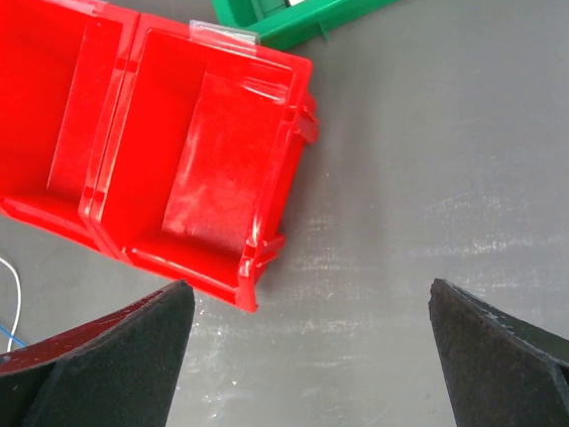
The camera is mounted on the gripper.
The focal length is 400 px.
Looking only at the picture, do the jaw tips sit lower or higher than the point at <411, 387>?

higher

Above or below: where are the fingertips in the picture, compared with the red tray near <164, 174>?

below

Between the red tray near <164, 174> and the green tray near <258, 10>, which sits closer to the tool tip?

red tray

